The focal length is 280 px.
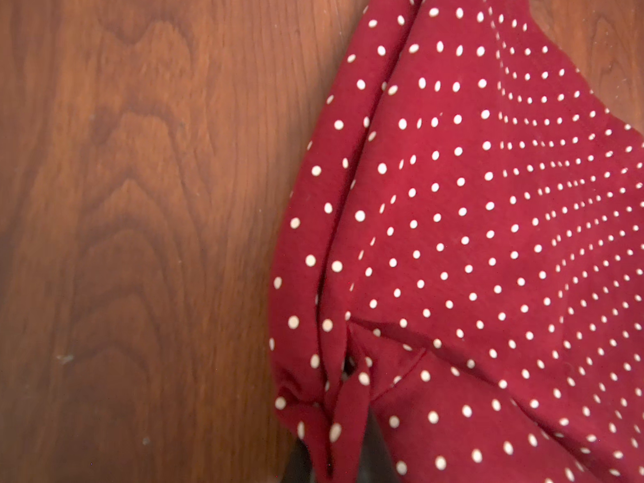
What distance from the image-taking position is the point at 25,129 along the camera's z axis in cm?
9.8

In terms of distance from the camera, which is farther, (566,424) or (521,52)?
(521,52)

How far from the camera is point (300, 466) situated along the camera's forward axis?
0.206 ft

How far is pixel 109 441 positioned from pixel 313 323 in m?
0.076

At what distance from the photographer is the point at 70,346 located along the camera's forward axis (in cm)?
9.5

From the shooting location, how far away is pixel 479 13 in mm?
117

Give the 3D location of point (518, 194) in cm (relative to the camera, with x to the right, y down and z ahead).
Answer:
(9.4, -2.1, 12.5)

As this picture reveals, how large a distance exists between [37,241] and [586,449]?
231 mm

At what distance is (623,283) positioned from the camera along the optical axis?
14.8cm

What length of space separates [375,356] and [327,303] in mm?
25

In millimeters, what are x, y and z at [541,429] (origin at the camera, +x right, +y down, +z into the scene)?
(91, 73, 108)

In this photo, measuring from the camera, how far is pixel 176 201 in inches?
4.22

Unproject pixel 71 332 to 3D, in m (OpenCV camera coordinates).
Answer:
(-0.081, 0.028, 0.095)

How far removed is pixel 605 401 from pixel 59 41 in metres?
0.274

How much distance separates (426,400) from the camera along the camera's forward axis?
0.312 feet

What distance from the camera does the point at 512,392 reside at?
108mm

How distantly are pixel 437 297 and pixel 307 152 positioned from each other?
7.5cm

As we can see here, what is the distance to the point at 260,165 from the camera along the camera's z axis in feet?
0.383

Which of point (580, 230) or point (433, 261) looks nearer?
point (433, 261)

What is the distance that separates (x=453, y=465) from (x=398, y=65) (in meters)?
0.140

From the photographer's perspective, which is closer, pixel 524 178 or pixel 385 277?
pixel 385 277
